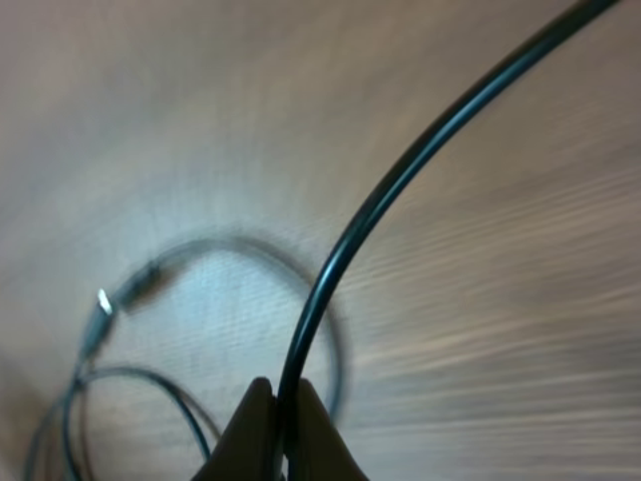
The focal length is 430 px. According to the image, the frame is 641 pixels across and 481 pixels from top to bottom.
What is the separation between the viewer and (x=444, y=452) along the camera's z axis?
167mm

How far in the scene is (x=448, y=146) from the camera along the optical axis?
0.558ft

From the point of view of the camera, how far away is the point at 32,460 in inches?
10.62

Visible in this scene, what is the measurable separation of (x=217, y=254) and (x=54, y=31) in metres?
0.207

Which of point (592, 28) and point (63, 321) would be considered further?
point (63, 321)

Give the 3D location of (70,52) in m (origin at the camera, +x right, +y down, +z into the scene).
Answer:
(-0.164, -0.123, 0.268)

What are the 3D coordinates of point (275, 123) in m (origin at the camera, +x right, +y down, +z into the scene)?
(-0.021, -0.055, 0.202)

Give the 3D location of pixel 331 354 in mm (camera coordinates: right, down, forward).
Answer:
(4, 49, 187)

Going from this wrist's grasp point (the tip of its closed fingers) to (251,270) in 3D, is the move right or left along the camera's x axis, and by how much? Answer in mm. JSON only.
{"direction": "left", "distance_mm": 25}

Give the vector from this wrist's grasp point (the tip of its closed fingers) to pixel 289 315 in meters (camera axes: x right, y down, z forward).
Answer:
(-0.006, -0.001, 0.101)

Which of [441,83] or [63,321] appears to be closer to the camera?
[441,83]

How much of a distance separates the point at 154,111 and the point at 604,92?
8.10 inches

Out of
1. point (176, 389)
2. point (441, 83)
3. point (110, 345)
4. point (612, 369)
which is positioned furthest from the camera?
point (110, 345)

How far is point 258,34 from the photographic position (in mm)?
207

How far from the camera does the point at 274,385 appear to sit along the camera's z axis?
0.647 feet

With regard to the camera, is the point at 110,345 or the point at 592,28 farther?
the point at 110,345

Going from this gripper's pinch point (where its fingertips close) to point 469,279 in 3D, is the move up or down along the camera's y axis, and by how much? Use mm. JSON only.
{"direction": "up", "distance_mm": 20}

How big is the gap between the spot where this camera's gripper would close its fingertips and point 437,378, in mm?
93

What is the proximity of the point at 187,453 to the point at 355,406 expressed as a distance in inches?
3.86

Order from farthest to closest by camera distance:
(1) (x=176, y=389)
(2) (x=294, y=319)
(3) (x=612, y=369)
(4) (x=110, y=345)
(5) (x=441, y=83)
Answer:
1. (4) (x=110, y=345)
2. (1) (x=176, y=389)
3. (2) (x=294, y=319)
4. (5) (x=441, y=83)
5. (3) (x=612, y=369)

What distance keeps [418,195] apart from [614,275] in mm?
69

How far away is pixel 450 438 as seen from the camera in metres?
0.166

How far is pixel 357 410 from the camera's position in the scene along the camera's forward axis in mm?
181

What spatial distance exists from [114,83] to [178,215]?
0.098m

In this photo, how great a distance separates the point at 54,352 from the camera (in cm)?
26.3

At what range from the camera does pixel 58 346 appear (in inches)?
10.33

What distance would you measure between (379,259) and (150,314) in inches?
5.18
